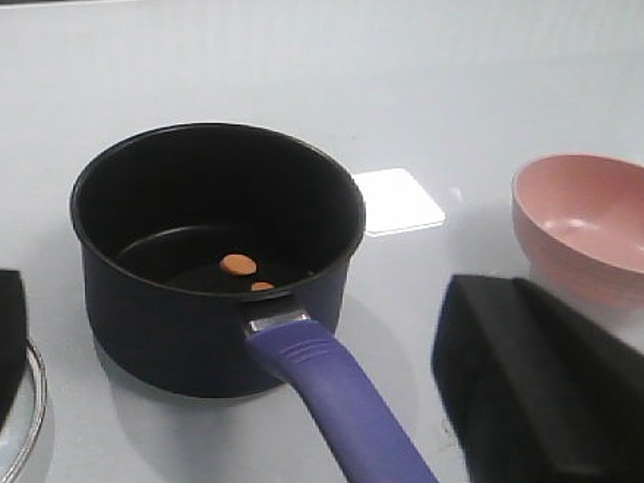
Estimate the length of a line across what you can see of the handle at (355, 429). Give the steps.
Actual size ≈ 2.9 cm
Endpoints: (329, 448), (388, 407)
Size in pixels = √((388 - 329)² + (448 - 407)²) = 72 px
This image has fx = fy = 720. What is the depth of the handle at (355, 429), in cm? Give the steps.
Distance from the camera = focal length · actual size / size in pixels = 720 · 2.9 / 72 = 29.0 cm
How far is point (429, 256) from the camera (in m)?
0.513
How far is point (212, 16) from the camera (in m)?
0.887
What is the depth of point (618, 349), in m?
0.081
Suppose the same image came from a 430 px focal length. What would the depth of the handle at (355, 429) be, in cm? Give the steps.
Distance from the camera = focal length · actual size / size in pixels = 430 · 2.9 / 72 = 17.3 cm
